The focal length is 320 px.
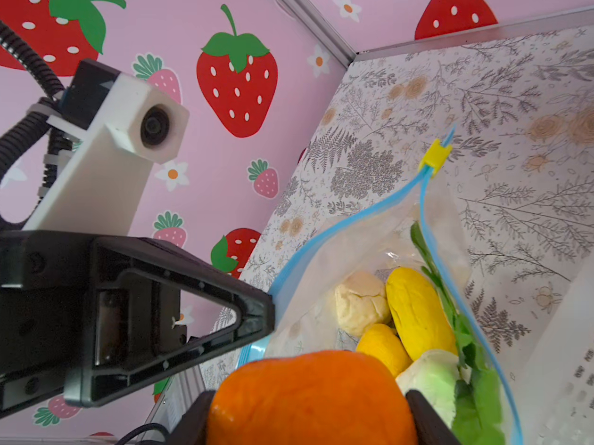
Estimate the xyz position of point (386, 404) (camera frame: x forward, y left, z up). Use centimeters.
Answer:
(7.6, -2.2, -4.2)

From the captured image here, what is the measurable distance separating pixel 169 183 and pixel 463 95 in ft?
1.813

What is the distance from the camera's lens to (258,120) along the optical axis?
71.2cm

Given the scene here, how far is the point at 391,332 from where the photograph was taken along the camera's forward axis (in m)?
0.319

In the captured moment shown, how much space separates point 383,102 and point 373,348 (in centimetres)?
40.5

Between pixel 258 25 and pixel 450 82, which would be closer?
pixel 450 82

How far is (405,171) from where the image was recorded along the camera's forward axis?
0.450 metres

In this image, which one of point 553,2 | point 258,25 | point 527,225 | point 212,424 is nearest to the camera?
point 212,424

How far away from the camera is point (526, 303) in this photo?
27.4 centimetres

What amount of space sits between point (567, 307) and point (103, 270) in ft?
0.784

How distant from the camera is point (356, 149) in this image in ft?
1.836

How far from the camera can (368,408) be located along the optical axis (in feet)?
0.242

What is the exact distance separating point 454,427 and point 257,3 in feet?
2.380

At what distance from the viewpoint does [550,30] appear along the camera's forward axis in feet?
1.182

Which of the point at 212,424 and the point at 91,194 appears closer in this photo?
the point at 212,424

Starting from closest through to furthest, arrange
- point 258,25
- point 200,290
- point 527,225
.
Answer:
1. point 200,290
2. point 527,225
3. point 258,25

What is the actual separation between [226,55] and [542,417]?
2.279 feet

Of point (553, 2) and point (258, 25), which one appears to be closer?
point (553, 2)

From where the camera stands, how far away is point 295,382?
78 mm

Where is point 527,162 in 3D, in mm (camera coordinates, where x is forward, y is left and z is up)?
(320, -242, 59)

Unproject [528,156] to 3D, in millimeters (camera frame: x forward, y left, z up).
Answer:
(323, -244, 65)

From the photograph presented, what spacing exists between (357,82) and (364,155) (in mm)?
193

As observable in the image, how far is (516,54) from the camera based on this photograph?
38.1 cm
